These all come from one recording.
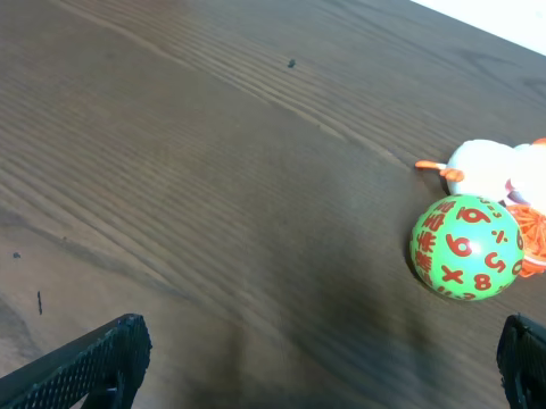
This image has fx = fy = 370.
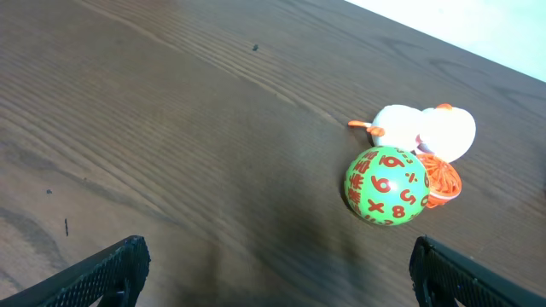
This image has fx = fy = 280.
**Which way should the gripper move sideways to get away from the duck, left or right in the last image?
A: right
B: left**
B

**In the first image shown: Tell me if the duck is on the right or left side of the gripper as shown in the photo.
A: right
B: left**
A

